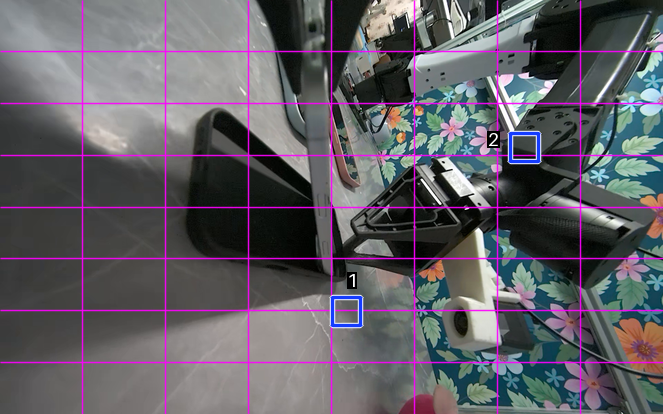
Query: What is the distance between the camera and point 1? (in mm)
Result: 216
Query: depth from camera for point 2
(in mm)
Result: 231
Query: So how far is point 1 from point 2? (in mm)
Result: 234
